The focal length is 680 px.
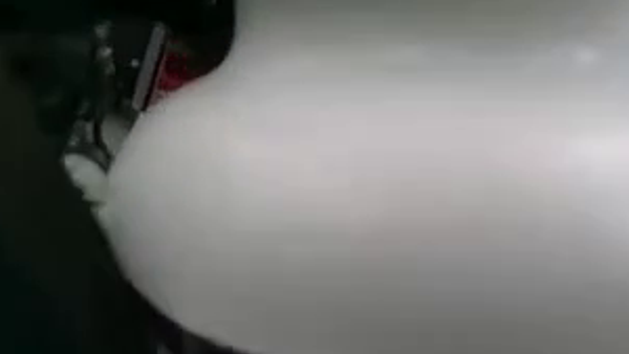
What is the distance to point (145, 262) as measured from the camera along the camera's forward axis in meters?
0.059

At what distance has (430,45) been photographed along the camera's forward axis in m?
0.059

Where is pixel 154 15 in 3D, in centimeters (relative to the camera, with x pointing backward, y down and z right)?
(-13.1, -3.0, -3.0)

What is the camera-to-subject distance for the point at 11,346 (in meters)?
0.057

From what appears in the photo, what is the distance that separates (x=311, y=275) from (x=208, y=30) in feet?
0.332

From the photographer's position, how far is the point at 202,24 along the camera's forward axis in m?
0.141

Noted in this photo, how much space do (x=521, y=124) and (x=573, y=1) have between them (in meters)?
0.012

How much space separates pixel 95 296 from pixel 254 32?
29 mm

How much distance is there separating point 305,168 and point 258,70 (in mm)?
14

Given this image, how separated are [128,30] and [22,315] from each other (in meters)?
0.088

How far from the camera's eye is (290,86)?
0.200 feet

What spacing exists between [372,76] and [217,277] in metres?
0.021

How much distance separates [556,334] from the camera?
4.9cm

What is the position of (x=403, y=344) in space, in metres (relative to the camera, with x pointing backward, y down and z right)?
(-0.051, 0.013, 0.007)

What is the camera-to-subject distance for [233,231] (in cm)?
5.6

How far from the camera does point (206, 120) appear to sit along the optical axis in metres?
0.063

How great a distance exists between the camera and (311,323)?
0.172 feet

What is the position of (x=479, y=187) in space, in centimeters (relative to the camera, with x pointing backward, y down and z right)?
(-5.1, 0.1, 1.2)
